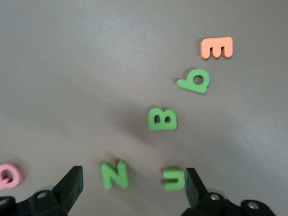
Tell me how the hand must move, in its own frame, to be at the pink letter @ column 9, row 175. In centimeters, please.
17.1 cm left, 3.1 cm down and 6.3 cm forward

